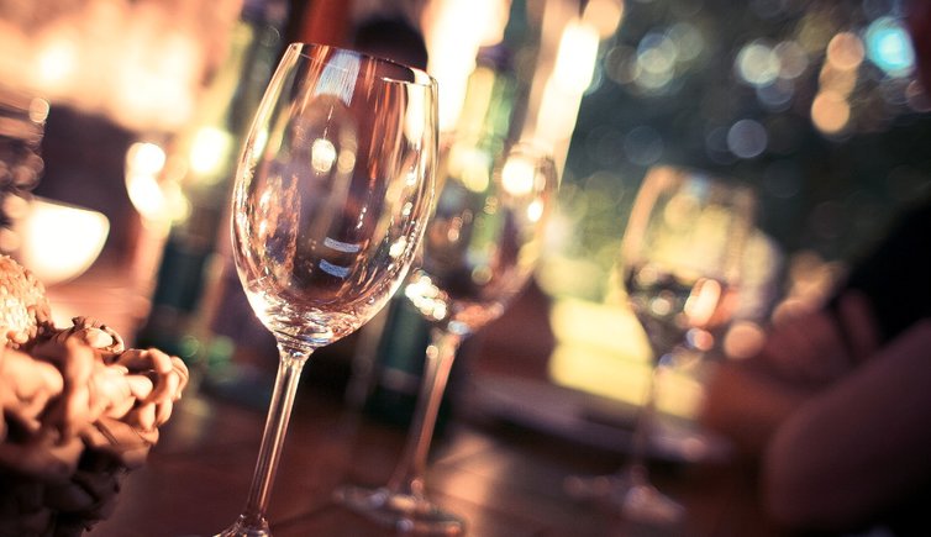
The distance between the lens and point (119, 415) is 57 centimetres.
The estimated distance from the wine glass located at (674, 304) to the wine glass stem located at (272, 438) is 43 centimetres.
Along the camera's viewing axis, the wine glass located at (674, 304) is 101 centimetres out.
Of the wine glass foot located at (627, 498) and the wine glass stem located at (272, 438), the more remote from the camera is the wine glass foot.
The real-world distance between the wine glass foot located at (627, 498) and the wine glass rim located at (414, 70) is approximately 38 centimetres.
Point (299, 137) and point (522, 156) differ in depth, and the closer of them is point (299, 137).
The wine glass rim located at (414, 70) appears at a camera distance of 65 centimetres.
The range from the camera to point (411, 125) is 65 centimetres.
